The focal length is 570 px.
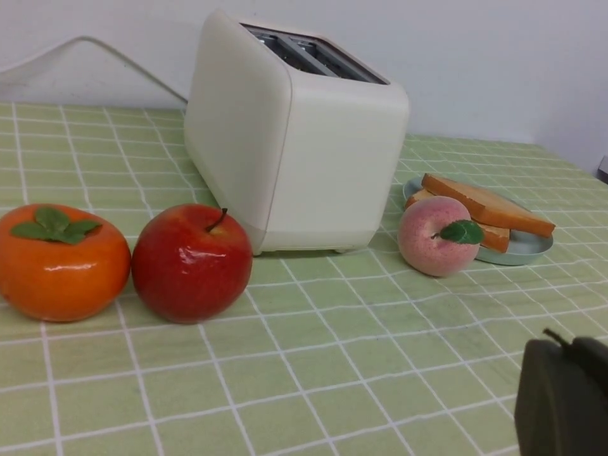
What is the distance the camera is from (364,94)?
43.0 centimetres

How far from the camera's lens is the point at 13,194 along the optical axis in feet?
1.566

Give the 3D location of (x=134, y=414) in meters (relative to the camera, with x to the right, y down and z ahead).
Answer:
(-0.094, 0.104, 0.326)

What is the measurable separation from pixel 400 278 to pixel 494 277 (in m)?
0.120

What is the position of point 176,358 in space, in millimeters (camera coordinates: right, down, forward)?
(-81, 84, 372)

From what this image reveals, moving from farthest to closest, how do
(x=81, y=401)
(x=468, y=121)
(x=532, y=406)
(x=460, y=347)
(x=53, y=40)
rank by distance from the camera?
(x=468, y=121), (x=53, y=40), (x=460, y=347), (x=81, y=401), (x=532, y=406)

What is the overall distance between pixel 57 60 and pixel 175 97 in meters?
0.143

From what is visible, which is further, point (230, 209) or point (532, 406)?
point (230, 209)

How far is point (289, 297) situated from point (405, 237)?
12.8 centimetres

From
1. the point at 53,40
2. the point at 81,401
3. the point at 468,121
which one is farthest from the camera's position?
the point at 468,121

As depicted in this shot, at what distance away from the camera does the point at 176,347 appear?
0.380 meters

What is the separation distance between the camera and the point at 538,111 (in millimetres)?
1073

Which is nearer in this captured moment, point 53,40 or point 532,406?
point 532,406

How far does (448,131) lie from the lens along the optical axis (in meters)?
1.004

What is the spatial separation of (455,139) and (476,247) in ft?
1.707

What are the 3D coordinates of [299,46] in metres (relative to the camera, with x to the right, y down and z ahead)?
(-0.004, -0.174, 0.553)

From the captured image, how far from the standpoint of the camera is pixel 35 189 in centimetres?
49.2

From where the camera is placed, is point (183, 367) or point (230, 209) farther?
point (230, 209)

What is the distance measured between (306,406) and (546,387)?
285mm

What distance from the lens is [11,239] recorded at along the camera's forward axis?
34.3 centimetres

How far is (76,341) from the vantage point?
0.363m

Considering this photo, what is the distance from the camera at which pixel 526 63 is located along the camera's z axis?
992 mm

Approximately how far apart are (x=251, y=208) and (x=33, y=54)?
376 mm
